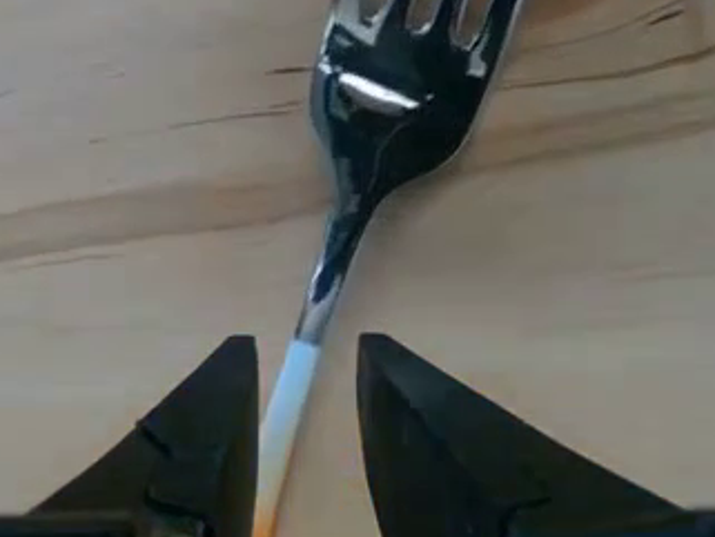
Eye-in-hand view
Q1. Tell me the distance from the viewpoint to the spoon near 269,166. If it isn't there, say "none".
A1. none

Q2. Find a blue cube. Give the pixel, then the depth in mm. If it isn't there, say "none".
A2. none

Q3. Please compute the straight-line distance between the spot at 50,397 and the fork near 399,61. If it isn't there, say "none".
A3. 115 mm

